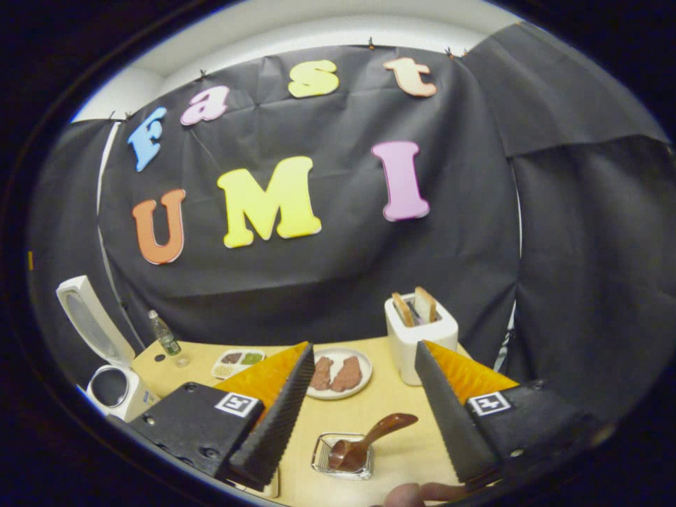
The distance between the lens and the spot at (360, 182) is 737 millimeters.
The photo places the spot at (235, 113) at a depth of 694 millimeters.
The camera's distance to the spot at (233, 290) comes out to 768 millimeters.
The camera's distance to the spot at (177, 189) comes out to 709 millimeters.
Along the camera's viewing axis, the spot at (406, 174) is 725 millimeters out.
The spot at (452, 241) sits 741 millimeters from the camera.
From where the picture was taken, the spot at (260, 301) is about 774 millimeters away.
